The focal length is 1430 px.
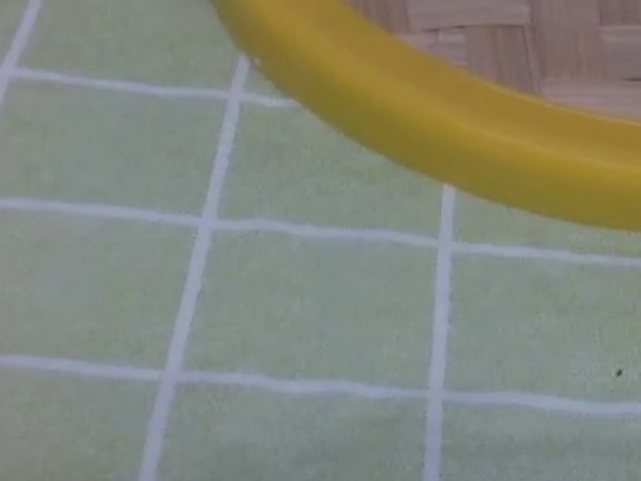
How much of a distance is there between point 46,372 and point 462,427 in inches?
2.91

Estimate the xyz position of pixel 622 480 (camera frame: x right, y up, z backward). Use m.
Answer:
(0.053, -0.042, -0.247)

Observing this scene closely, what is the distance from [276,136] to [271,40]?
0.02 metres

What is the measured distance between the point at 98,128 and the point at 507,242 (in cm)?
8.8

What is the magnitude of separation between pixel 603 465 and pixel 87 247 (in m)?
0.11

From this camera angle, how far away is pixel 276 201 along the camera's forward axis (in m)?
0.29

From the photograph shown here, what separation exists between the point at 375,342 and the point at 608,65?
82 mm

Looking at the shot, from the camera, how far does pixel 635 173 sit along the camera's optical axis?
0.929 feet

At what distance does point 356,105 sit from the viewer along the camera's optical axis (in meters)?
0.30

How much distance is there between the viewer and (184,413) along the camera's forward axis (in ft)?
0.84

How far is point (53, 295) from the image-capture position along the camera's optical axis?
0.27 m

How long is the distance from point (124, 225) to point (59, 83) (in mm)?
46

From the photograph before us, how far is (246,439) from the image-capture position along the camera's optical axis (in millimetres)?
251

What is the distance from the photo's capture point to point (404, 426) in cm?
25.4

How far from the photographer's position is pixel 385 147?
0.30 meters

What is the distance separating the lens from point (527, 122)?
0.948 feet

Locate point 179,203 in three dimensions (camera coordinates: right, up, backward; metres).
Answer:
(-0.028, 0.007, -0.293)

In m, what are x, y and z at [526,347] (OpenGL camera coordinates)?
(0.039, -0.020, -0.269)
